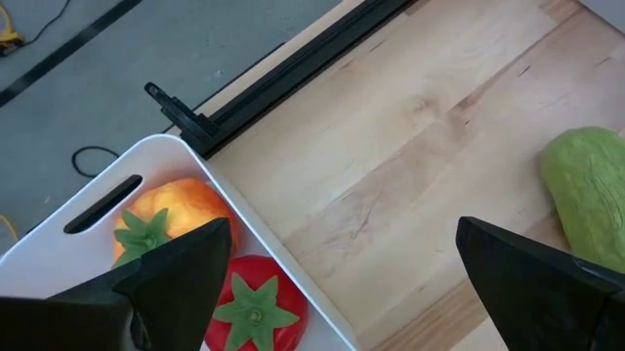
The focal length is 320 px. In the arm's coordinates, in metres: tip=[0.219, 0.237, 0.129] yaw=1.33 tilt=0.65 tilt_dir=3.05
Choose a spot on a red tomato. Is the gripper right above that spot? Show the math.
Red tomato: pixel (255, 267)
Spot straight below the gripper: (349, 255)
Offset right in the image ≈ -0.053 m
Offset up in the image ≈ -0.010 m
Image right, in the arm's axes = (cos(yaw), sin(yaw)) = (cos(1.33), sin(1.33)) = (0.238, 0.971)
Image up, in the arm's axes = (-sin(yaw), cos(yaw)) = (-0.971, 0.238)
Move = offset right * image right + offset up * image up = -0.053 * (0.238, 0.971) + (-0.010) * (-0.971, 0.238) = (-0.003, -0.054) m
New position = tip + move = (0.219, 0.237) + (-0.003, -0.054) = (0.216, 0.183) m
Distance to move = sqrt((-0.003)^2 + (-0.054)^2) = 0.054 m
Lined up (within 0.02 m)? 0.054 >= 0.02, so no
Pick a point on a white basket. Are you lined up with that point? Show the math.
White basket: pixel (55, 259)
Spot straight below the gripper: (349, 255)
Offset right in the image ≈ -0.184 m
Offset up in the image ≈ -0.006 m
Image right, in the arm's axes = (cos(yaw), sin(yaw)) = (cos(1.33), sin(1.33)) = (0.238, 0.971)
Image up, in the arm's axes = (-sin(yaw), cos(yaw)) = (-0.971, 0.238)
Move = offset right * image right + offset up * image up = -0.184 * (0.238, 0.971) + (-0.006) * (-0.971, 0.238) = (-0.038, -0.180) m
New position = tip + move = (0.219, 0.237) + (-0.038, -0.180) = (0.181, 0.057) m
Distance to move = sqrt((-0.038)^2 + (-0.180)^2) = 0.184 m
Lined up (within 0.02 m)? 0.184 >= 0.02, so no
